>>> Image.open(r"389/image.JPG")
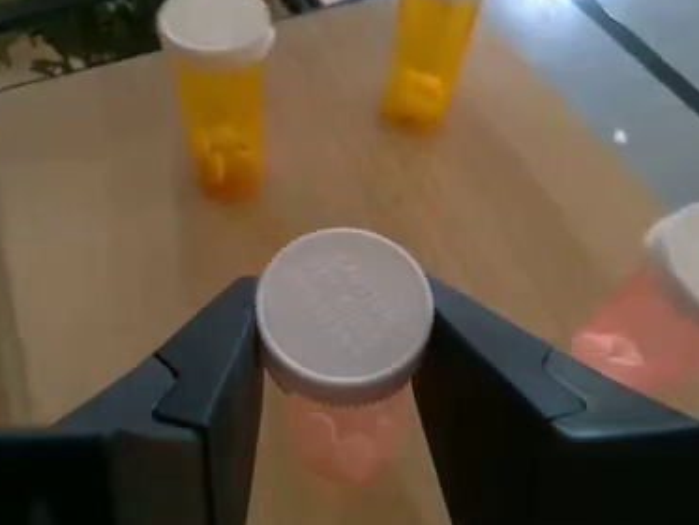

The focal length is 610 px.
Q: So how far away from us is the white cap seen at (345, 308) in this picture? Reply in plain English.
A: 8.8cm from the camera.
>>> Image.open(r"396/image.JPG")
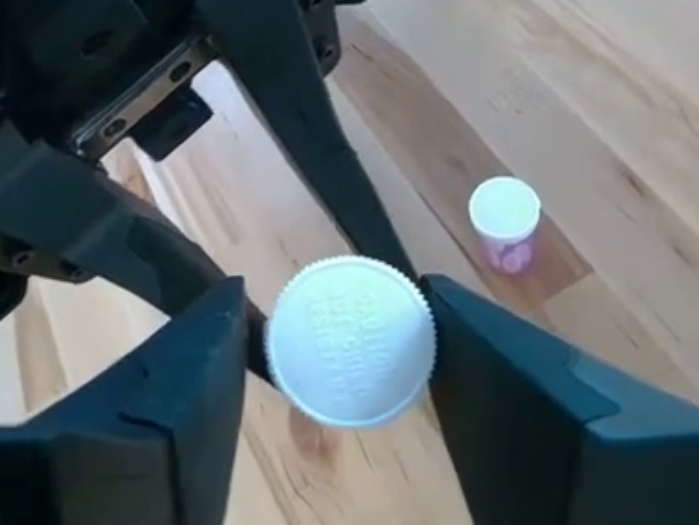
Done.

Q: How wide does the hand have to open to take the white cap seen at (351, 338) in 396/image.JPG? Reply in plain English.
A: My estimate is 2.7cm.
